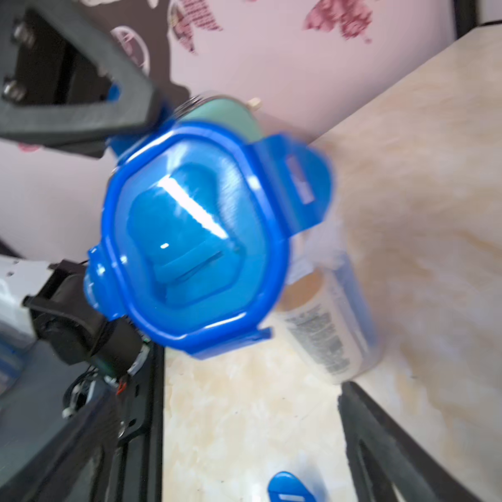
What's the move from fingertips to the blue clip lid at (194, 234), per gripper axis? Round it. Left by 0.01 metres, up by 0.04 metres, forward by 0.03 metres
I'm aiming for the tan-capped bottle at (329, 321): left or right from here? Right
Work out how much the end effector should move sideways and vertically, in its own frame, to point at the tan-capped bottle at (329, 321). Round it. Right by 0.07 metres, down by 0.04 metres
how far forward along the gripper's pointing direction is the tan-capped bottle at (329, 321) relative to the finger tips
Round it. About 0.09 metres
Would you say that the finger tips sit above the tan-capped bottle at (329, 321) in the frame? No
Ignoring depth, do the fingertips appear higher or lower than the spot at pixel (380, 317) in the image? Lower
